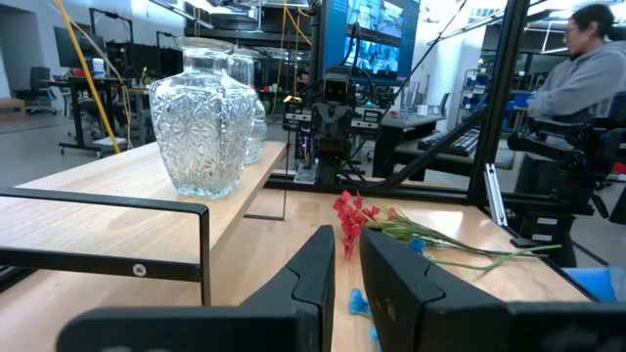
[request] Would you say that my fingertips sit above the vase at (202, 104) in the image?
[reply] No.
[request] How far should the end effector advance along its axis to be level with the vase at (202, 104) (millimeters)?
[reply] Roughly 157mm ahead of the tips.
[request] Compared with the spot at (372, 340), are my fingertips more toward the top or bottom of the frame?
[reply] The fingertips are nearer the top of the frame than the spot at (372, 340).
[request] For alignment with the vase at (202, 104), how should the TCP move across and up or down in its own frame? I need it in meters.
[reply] Go 0.099m to the left and 0.026m up.
